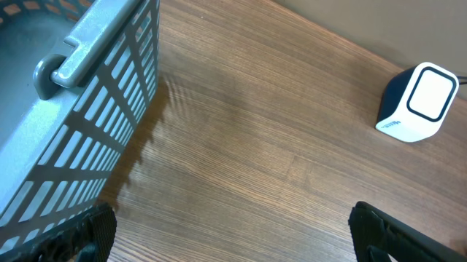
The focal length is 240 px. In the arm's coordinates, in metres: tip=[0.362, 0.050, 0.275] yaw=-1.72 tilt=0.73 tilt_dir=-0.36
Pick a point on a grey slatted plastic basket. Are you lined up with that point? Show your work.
Grey slatted plastic basket: pixel (55, 164)
Spot straight below the gripper: (199, 198)
Gap right in the image ≈ -0.097 m
Gap up in the image ≈ 0.025 m
Image right, in the arm's axes = (cos(yaw), sin(yaw)) = (cos(-1.72), sin(-1.72)) = (-0.149, -0.989)
Image up, in the arm's axes = (-sin(yaw), cos(yaw)) = (0.989, -0.149)
Move = gap right × image right + gap up × image up = -0.097 × (-0.149, -0.989) + 0.025 × (0.989, -0.149) = (0.039, 0.092) m
Goal = tip + move = (0.362, 0.050) + (0.039, 0.092) = (0.401, 0.142) m
Length of the move = √(0.039² + 0.092²) = 0.100 m
Lined up (within 0.02 m)? 0.100 ≥ 0.02, so no
